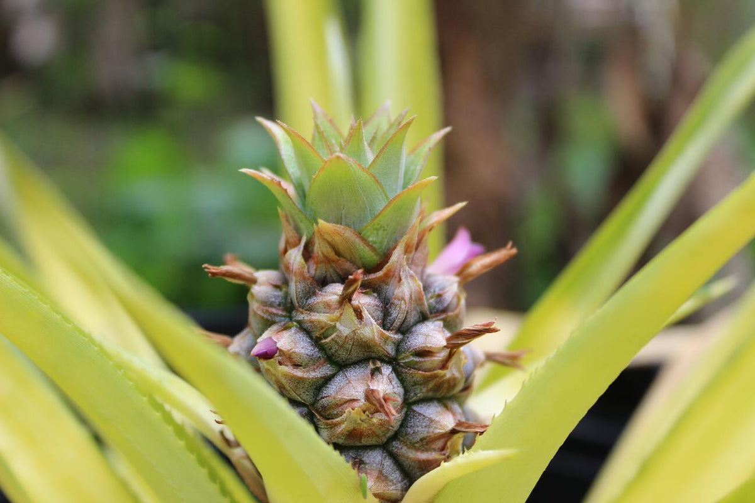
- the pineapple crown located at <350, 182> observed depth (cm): 21
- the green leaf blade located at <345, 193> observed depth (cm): 22
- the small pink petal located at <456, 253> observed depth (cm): 24
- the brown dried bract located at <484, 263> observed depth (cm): 24
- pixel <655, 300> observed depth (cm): 18
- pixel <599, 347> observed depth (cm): 18
